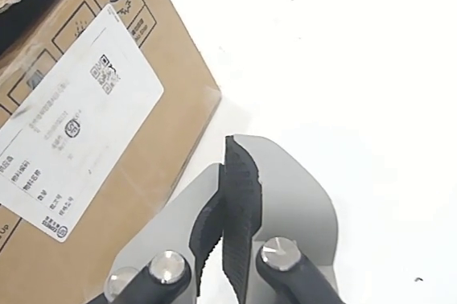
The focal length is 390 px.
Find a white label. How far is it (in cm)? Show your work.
Pixel: (51, 155)
Opposite edges: (11, 210), (138, 48)
Size in the image = sqrt((138 - 11)^2 + (210 - 48)^2) = 206 px
Physical size: about 12.5 cm
Depth = focal length * physical size / size in the image = 390 * 12.5 / 206 = 23.7 cm
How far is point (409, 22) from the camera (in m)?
0.323
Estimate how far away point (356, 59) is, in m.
0.322
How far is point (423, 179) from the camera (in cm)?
24.6
